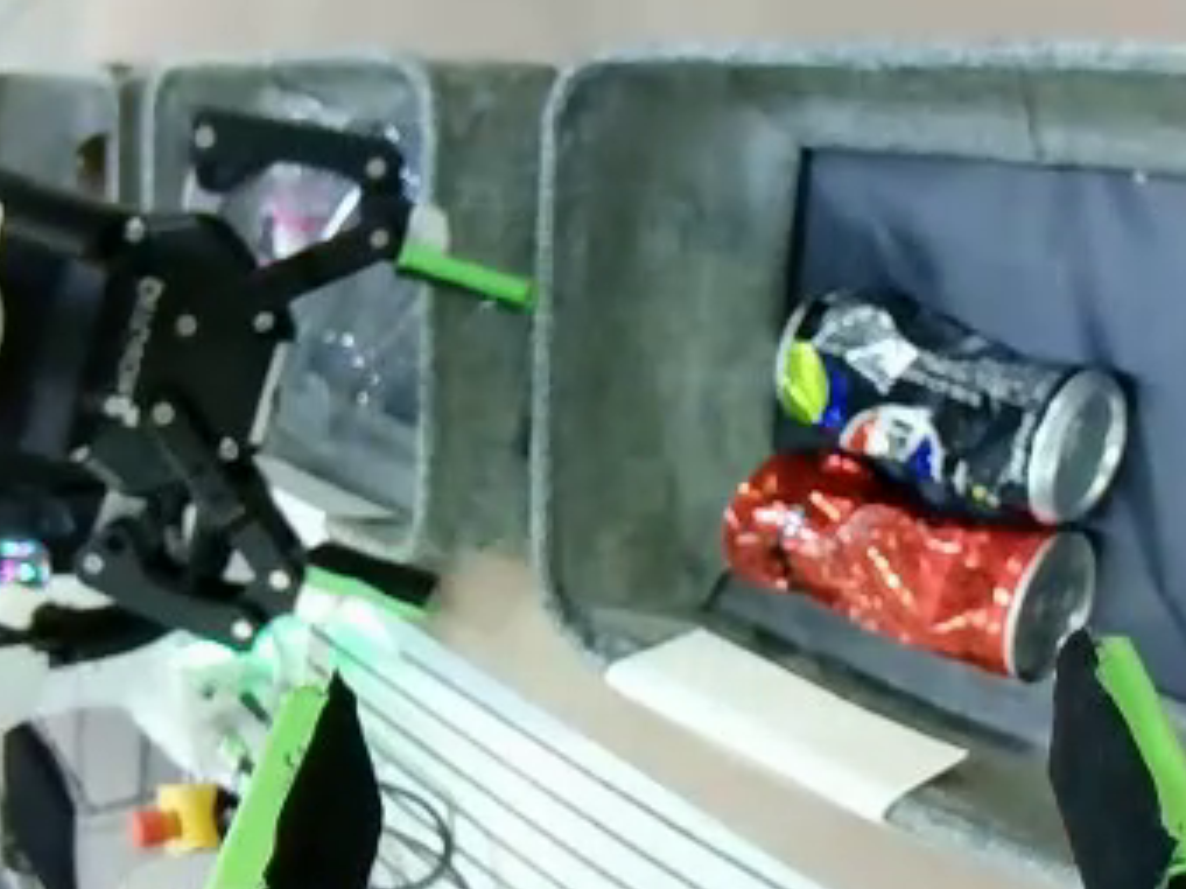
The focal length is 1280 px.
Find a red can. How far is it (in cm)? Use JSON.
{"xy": [988, 596], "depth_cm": 38.9}
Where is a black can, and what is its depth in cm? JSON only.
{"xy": [995, 432], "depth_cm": 39.5}
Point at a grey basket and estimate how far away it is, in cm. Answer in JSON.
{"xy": [669, 152], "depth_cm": 48.4}
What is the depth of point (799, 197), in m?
0.496
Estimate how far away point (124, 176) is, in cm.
74.7
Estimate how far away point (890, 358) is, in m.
0.427
